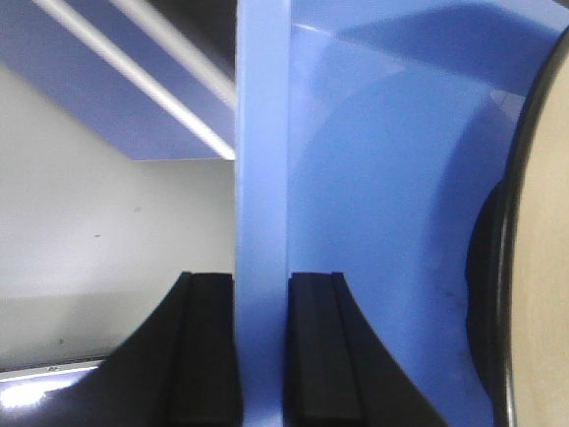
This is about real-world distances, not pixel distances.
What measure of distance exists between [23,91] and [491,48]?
0.99 metres

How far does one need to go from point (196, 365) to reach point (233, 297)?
0.070ft

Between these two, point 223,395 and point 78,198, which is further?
point 78,198

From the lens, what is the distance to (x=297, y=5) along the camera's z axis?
155 mm

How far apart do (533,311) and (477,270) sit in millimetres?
23

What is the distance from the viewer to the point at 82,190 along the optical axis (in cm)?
102.7

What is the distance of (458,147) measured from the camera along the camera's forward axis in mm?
199

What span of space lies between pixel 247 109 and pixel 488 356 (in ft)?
0.27

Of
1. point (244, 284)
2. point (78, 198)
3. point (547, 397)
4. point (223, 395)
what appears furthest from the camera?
point (78, 198)

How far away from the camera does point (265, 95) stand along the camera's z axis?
11.6 centimetres

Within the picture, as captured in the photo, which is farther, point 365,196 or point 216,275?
point 365,196

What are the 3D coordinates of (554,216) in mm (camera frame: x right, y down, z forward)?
(101, 1, 188)

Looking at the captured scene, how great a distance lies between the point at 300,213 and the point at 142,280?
0.99m

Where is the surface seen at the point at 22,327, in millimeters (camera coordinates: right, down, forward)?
(-531, 229, 979)

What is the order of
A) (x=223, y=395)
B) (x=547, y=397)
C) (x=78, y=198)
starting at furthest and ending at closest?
(x=78, y=198) → (x=547, y=397) → (x=223, y=395)

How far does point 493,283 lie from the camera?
117 mm

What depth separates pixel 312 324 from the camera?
3.66 inches

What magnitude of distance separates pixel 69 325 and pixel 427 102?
101.6 centimetres

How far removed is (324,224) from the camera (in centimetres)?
17.6

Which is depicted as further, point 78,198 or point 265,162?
point 78,198

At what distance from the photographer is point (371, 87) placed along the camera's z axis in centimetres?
18.4

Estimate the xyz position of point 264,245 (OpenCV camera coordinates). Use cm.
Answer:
(-0.5, 0.7, 11.2)

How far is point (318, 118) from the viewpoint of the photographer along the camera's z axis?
17.4cm
